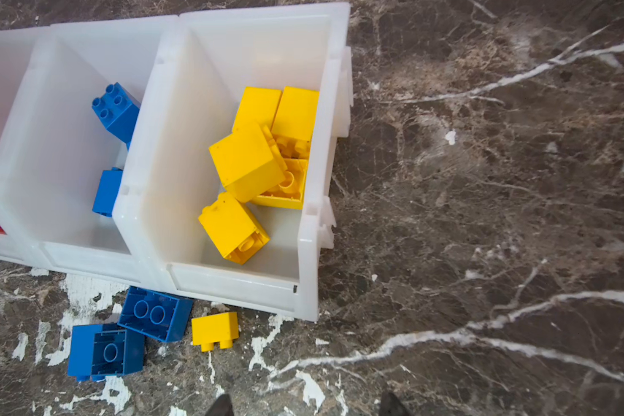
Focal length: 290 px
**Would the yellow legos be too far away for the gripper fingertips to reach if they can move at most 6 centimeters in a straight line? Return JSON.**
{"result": true}

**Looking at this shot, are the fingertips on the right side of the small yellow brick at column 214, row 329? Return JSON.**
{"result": true}

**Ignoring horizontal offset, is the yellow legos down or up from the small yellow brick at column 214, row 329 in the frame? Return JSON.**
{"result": "up"}

